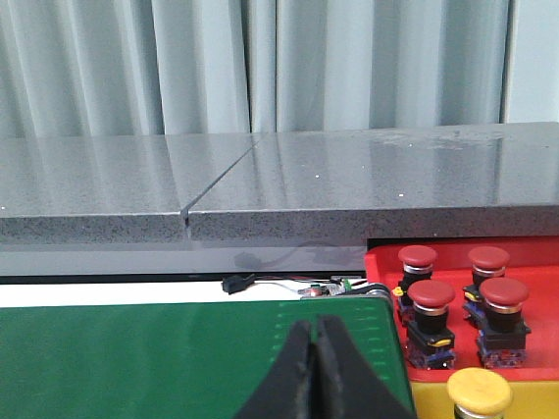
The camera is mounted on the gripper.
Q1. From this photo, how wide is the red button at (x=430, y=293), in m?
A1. About 0.037 m

